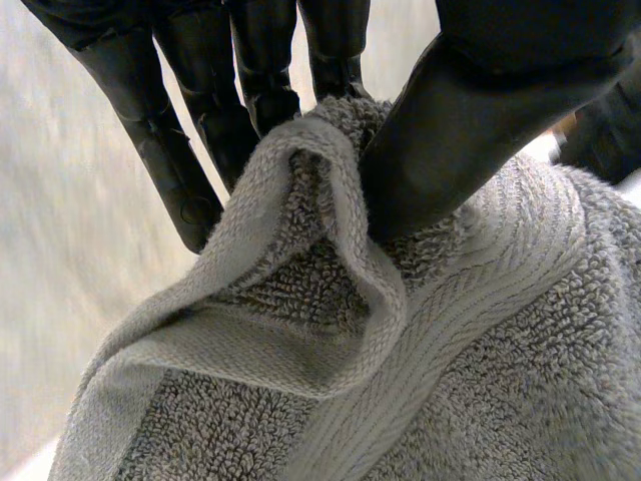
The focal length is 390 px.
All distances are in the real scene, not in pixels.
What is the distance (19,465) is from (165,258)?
12.09 inches

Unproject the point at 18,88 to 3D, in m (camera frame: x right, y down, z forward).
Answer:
(-0.394, -0.202, 0.507)

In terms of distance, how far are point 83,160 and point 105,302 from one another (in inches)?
7.92

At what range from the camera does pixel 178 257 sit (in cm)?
62.5

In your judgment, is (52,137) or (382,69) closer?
(52,137)

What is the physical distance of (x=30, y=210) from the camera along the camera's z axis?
0.503 meters

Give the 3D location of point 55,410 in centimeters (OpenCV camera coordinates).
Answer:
(-34.1, 21.4, 50.0)

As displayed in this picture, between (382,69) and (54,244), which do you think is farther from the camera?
(382,69)

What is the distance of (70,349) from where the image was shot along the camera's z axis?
0.517 metres

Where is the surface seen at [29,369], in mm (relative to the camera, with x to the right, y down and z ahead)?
(-364, 157, 487)

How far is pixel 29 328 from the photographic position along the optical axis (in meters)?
0.491

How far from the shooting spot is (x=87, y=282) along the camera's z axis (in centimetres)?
53.8

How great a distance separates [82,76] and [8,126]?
123 millimetres

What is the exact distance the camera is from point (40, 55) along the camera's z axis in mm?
527

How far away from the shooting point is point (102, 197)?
56.0 cm

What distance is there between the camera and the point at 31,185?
0.507 meters

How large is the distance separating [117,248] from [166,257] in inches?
2.83

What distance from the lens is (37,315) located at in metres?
0.497

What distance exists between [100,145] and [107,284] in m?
0.200

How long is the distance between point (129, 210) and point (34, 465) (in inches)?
13.31
